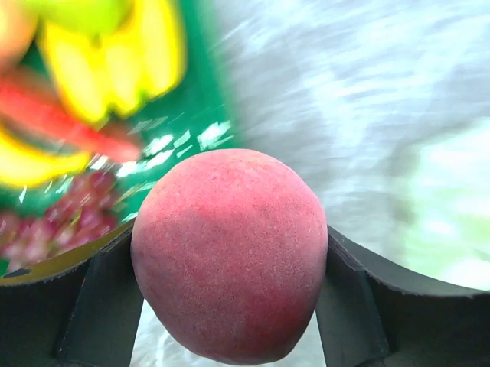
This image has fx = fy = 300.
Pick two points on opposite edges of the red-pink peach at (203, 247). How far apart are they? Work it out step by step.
Physical size ≈ 6.9 cm
Edge pixels: (133, 229), (322, 278)
Size in pixels = √((322 − 133)² + (278 − 229)²) = 195 px
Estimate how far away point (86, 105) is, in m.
0.240
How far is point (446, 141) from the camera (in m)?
0.380
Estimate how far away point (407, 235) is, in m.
0.379
